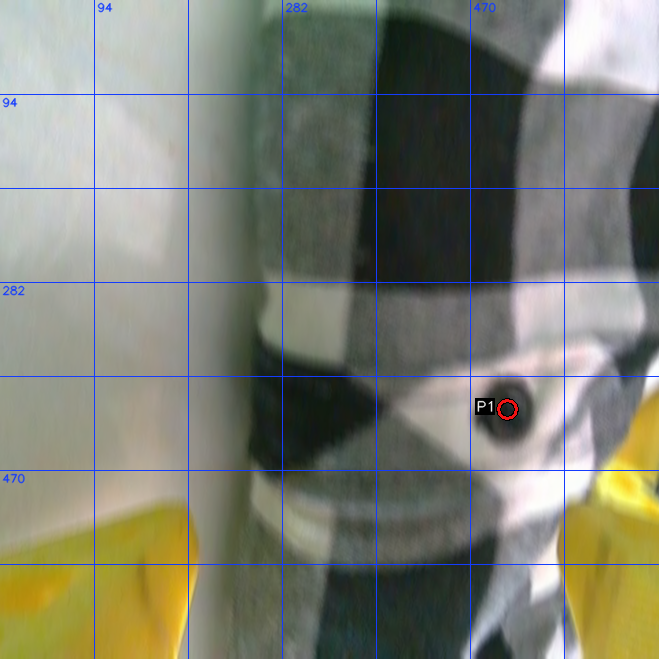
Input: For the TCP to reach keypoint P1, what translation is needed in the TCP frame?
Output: Right by 23 millimeters, up by 17 millimeters, forward by 12 millimeters
